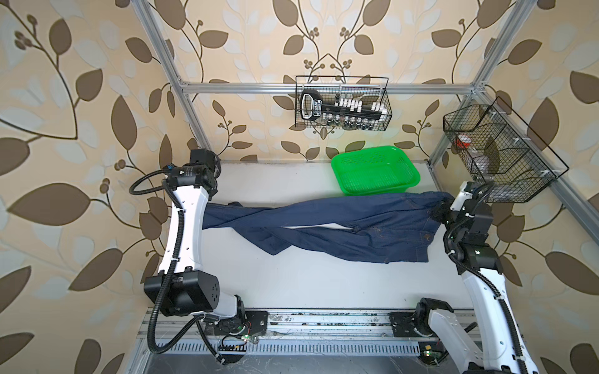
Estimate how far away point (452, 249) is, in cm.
54.4
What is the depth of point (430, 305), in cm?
65.5
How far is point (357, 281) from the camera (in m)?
0.861
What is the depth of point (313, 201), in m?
0.851
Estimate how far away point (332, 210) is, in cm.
84.1
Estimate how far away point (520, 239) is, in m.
0.758
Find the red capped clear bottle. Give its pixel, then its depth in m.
(480, 161), 0.815 m
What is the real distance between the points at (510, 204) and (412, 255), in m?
0.367
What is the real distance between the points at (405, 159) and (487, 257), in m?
0.691
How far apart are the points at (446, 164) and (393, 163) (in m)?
0.263
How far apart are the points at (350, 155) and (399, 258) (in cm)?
52.9
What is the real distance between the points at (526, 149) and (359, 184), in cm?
60.8
